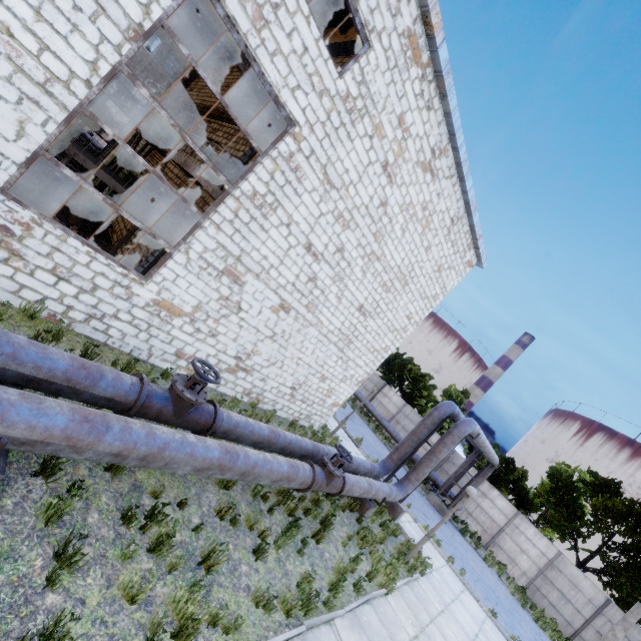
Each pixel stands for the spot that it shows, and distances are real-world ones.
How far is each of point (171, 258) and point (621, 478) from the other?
9337 centimetres

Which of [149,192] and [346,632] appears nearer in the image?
[346,632]

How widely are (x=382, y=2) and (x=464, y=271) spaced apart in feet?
34.8

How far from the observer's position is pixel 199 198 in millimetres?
10586

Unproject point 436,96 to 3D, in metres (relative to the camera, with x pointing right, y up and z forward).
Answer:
(3.30, 6.39, 9.15)

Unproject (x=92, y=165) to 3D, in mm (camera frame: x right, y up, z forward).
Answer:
(-7320, 4971, 10297)

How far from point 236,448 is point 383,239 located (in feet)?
26.7

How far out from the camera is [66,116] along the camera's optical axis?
5531mm

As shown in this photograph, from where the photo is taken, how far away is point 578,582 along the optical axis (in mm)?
20391

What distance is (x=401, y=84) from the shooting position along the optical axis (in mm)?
8383

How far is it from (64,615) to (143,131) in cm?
1603

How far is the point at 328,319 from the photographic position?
11.6 metres

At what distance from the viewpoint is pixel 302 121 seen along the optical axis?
754cm

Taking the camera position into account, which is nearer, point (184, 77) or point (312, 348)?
point (312, 348)

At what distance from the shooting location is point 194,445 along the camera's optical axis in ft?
16.4

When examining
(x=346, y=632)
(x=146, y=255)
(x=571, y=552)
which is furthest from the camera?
(x=571, y=552)

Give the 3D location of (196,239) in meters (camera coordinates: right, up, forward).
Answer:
(-2.95, 1.92, 7.64)

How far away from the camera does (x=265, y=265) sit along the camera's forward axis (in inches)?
356

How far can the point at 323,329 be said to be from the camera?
11711 mm

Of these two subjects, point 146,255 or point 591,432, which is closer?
point 146,255

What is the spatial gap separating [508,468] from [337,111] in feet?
98.6

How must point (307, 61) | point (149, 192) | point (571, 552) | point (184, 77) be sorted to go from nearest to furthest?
point (307, 61)
point (149, 192)
point (184, 77)
point (571, 552)

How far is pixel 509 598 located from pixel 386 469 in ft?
41.4
